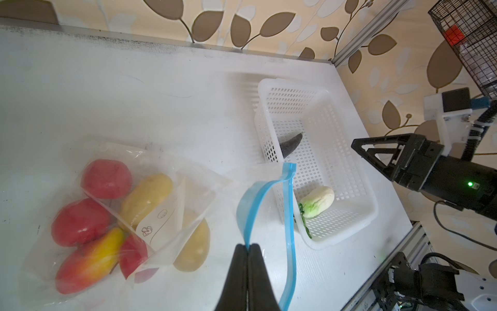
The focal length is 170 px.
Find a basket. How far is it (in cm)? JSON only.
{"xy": [297, 108], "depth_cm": 50.5}
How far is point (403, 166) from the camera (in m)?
0.235
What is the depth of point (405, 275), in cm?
46.6
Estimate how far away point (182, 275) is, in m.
0.296
